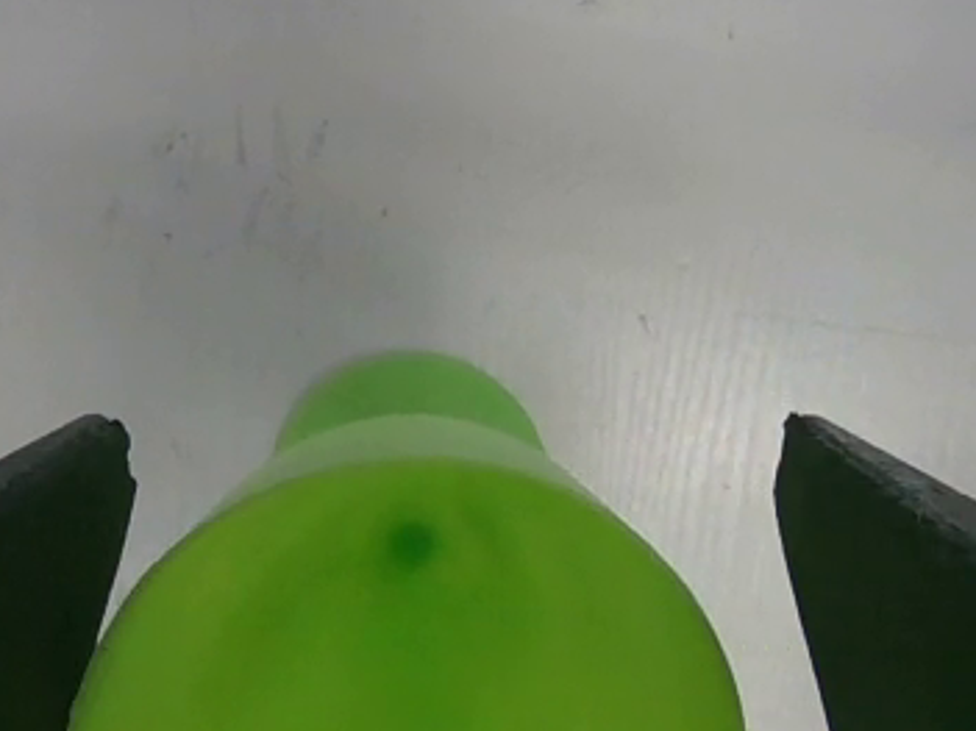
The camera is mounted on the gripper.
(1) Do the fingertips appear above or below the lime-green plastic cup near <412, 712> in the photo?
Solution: In the photo, the fingertips are above the lime-green plastic cup near <412, 712>.
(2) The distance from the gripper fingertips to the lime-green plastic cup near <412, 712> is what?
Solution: 1.5in from the fingertips.
